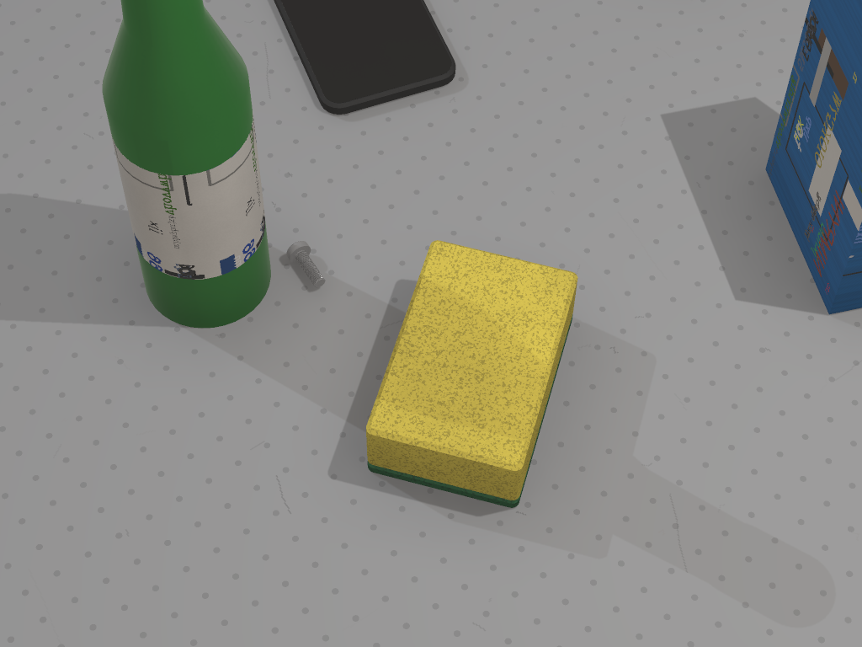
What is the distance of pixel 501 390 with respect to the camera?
0.770 meters

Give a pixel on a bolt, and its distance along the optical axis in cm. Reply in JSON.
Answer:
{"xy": [305, 261], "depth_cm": 84.1}

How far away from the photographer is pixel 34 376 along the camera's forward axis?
32.09 inches

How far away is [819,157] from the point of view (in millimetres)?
809

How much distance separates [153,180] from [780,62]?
357 millimetres

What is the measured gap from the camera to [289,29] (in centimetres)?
92.4

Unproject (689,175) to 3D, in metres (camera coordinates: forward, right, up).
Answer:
(0.882, 0.128, 0.073)

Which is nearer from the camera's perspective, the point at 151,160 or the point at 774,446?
the point at 151,160

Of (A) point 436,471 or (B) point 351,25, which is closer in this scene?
(A) point 436,471

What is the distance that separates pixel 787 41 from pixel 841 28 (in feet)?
0.582

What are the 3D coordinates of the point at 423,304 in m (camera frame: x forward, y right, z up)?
(0.794, -0.004, 0.008)

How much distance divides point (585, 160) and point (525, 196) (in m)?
0.038

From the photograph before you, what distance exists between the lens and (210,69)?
0.705m

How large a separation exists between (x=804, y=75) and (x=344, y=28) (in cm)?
24.6

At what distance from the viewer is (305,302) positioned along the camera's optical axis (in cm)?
83.9

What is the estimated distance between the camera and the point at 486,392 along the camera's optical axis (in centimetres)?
77.0

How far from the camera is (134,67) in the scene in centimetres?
69.9

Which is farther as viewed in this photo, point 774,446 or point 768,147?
point 768,147
